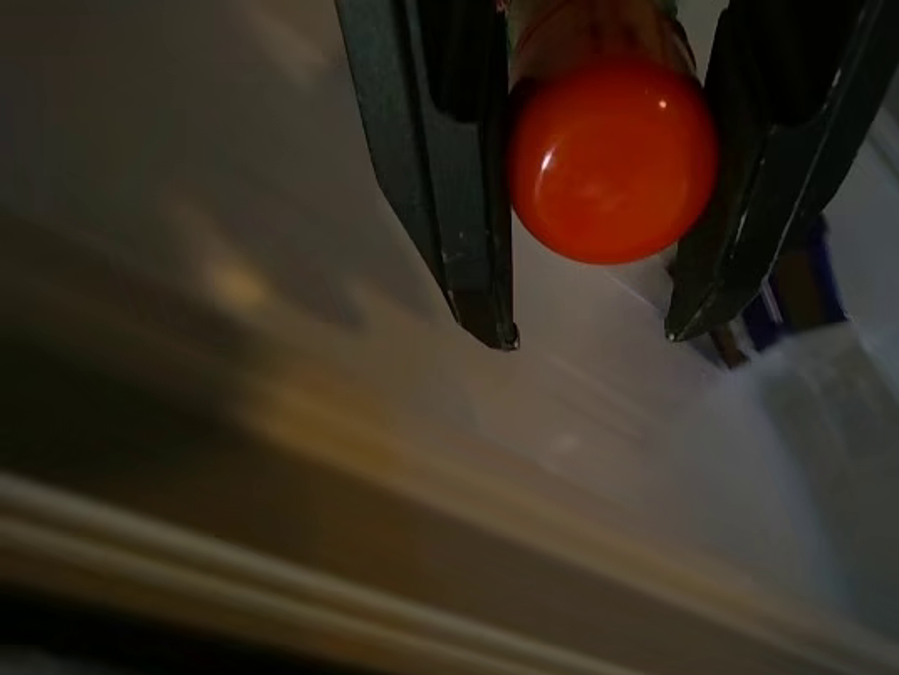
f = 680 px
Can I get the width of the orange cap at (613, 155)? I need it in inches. 0.9 inches
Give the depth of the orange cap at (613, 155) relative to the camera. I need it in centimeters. 7.5 centimeters
